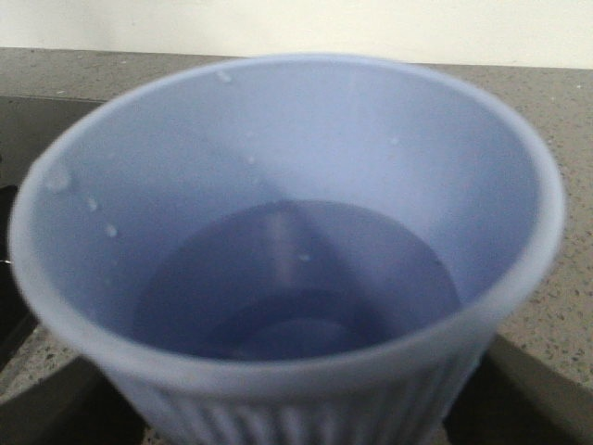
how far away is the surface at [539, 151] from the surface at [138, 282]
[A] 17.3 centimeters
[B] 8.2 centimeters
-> [B] 8.2 centimeters
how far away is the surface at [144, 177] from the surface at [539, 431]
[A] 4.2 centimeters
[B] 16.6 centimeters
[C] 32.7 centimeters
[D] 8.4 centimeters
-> [D] 8.4 centimeters
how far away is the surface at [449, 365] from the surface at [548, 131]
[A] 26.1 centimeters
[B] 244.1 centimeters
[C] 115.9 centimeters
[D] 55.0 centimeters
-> [A] 26.1 centimeters
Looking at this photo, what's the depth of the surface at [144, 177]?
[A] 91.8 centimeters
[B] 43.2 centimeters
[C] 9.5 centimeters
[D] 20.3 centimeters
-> [C] 9.5 centimeters
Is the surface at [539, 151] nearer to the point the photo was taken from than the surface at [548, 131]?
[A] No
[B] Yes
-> [B] Yes
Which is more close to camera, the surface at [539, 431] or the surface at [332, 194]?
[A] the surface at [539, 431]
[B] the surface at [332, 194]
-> [A] the surface at [539, 431]
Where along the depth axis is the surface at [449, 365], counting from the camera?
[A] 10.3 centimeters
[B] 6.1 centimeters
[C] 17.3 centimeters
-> [B] 6.1 centimeters
